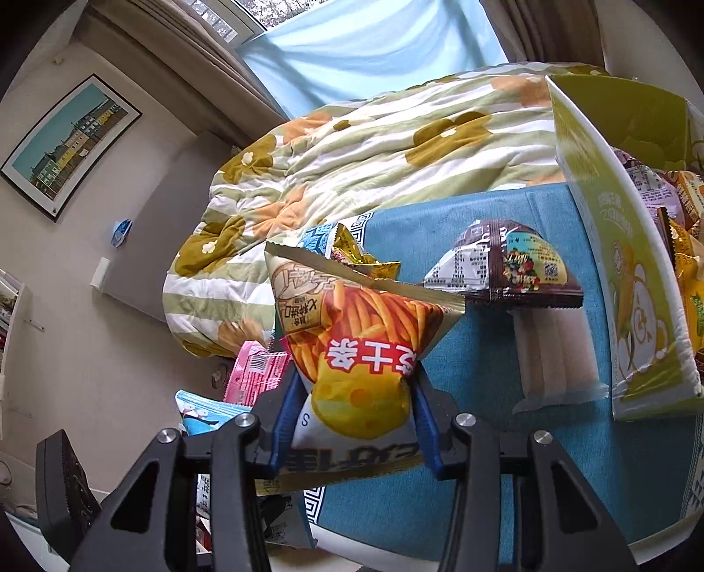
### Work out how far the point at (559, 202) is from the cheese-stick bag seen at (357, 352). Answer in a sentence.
The distance from the point at (559, 202) to the cheese-stick bag seen at (357, 352) is 29.9 cm.

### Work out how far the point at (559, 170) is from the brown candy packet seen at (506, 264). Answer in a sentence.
The distance from the point at (559, 170) to the brown candy packet seen at (506, 264) is 51.4 cm.

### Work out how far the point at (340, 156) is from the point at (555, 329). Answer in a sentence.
The distance from the point at (340, 156) to the point at (555, 329) is 86.8 cm.

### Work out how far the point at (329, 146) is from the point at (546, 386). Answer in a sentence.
The distance from the point at (329, 146) to the point at (546, 386) is 96.5 cm.

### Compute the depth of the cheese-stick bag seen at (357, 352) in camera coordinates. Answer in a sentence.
The estimated depth of the cheese-stick bag seen at (357, 352) from the camera is 8.7 cm.

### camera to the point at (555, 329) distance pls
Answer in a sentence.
In camera coordinates, the point at (555, 329) has a depth of 16.1 cm.

